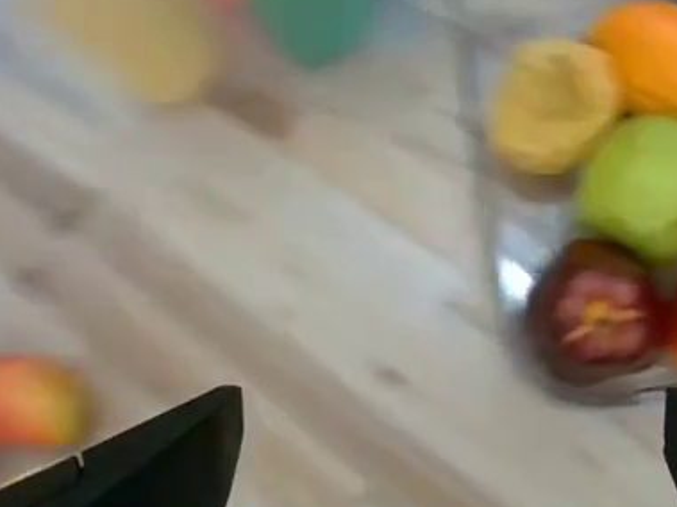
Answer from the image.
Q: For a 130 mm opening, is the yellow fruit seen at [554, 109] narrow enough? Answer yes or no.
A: yes
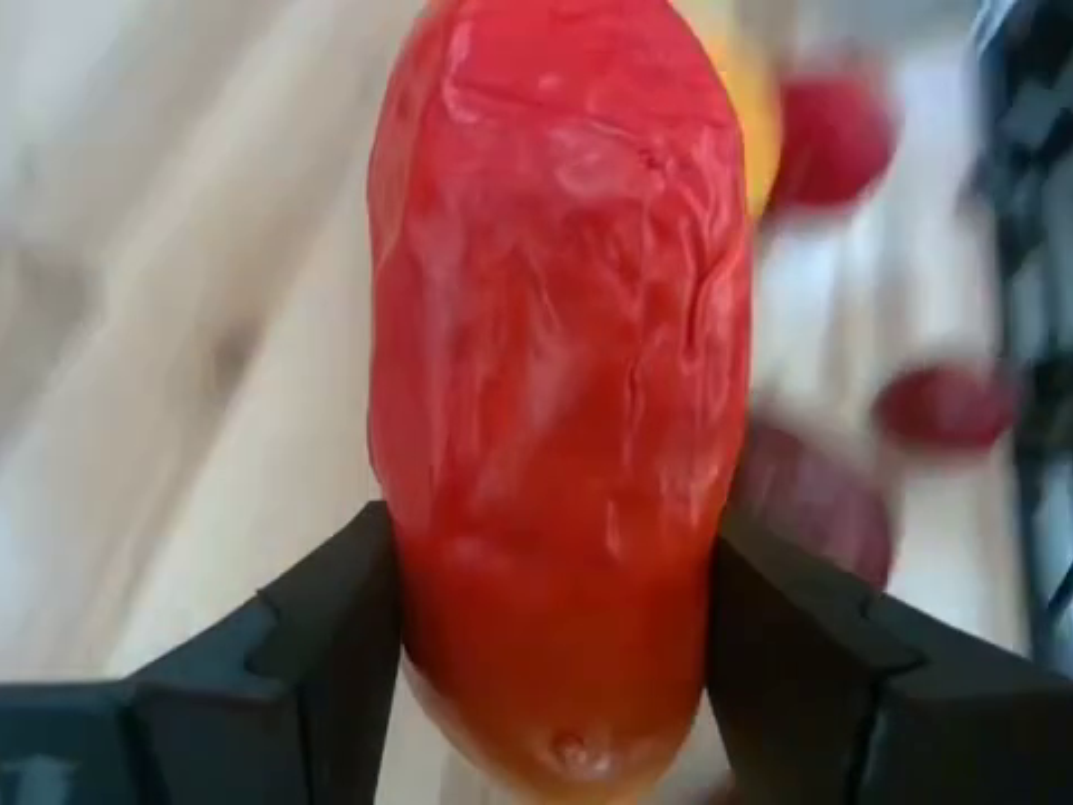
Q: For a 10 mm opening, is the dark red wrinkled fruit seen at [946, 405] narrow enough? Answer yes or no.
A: no
